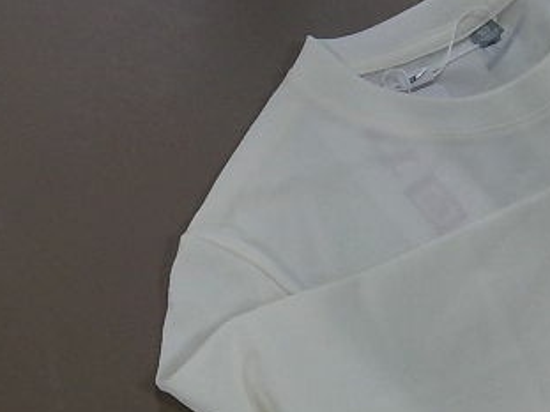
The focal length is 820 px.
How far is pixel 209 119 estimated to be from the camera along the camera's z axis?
1.427ft

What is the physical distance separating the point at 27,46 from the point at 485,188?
251 mm

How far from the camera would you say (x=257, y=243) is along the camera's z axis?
406mm

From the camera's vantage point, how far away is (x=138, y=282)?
39.3 cm

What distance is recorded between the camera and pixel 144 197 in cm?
41.2

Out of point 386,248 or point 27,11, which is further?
point 27,11

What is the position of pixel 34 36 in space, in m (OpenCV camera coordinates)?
(-0.130, -0.092, 0.447)

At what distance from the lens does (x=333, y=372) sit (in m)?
0.378

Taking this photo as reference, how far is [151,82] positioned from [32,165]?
3.05 inches

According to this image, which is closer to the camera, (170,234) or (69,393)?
(69,393)

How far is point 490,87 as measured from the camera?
1.496 ft

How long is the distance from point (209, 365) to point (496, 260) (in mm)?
148

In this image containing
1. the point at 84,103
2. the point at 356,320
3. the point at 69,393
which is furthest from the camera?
the point at 84,103

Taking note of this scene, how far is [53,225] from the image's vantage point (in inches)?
15.77

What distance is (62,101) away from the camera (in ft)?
1.414

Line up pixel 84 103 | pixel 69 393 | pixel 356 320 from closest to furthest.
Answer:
pixel 69 393
pixel 356 320
pixel 84 103

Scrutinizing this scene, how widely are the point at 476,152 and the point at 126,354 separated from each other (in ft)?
0.672

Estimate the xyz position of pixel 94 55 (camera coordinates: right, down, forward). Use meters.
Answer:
(-0.097, -0.081, 0.445)

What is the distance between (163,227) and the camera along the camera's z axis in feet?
1.334

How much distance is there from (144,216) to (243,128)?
0.233 feet

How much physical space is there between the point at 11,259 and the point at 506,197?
247mm

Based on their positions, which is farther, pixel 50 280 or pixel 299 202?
pixel 299 202

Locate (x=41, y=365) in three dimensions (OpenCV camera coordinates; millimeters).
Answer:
(-109, 74, 370)
